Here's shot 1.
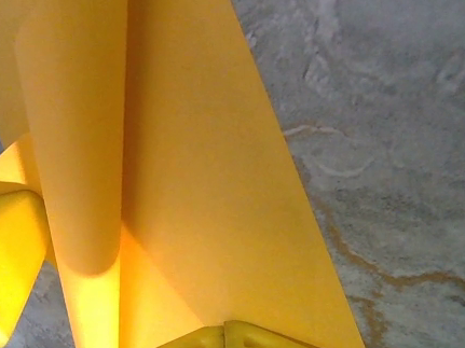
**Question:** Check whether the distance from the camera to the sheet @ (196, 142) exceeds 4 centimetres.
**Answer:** yep

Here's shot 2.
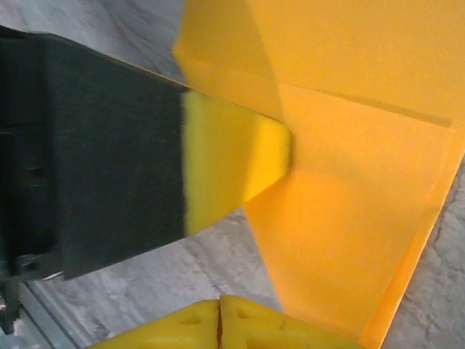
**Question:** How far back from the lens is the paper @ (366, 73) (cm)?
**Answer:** 9.6 centimetres

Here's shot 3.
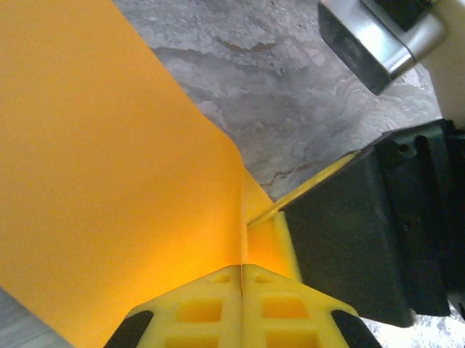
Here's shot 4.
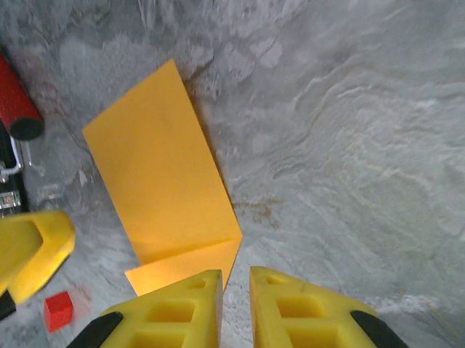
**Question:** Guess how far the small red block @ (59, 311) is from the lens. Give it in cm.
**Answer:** 41.1 centimetres

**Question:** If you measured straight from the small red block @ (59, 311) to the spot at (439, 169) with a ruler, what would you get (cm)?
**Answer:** 49.8 centimetres

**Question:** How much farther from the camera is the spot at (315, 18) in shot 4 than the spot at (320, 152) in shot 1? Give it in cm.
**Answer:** 3.7 centimetres

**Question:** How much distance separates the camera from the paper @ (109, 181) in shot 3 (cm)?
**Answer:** 11.0 centimetres

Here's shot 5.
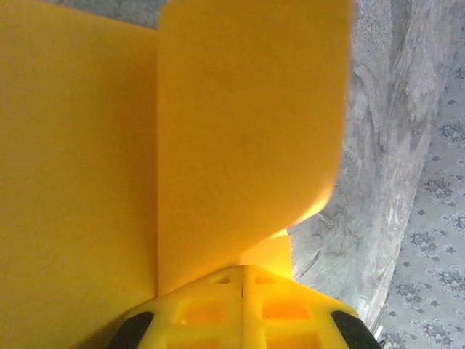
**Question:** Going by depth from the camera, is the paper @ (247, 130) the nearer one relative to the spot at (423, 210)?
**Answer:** yep

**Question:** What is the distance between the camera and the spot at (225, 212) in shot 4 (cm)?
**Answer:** 15.1 centimetres

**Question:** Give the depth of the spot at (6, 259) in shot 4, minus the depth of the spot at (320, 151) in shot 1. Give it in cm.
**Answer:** 6.5 centimetres

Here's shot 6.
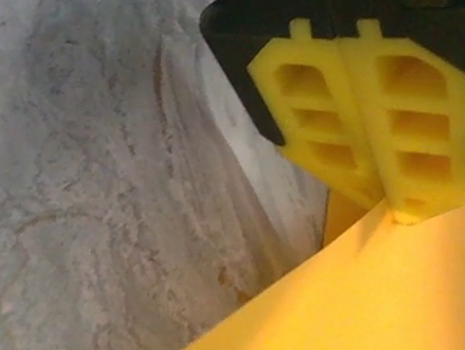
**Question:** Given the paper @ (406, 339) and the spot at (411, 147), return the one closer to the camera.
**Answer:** the spot at (411, 147)

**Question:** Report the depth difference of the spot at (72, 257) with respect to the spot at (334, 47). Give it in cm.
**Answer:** 3.5 centimetres

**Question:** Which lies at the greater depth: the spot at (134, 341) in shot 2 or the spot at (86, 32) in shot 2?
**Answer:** the spot at (86, 32) in shot 2

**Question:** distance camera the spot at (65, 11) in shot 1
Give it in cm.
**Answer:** 6.9 centimetres

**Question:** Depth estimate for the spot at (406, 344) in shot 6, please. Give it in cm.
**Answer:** 13.4 centimetres

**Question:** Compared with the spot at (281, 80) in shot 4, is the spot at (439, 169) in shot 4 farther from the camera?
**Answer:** nope

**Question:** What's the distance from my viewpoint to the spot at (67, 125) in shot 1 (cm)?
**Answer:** 7.9 centimetres

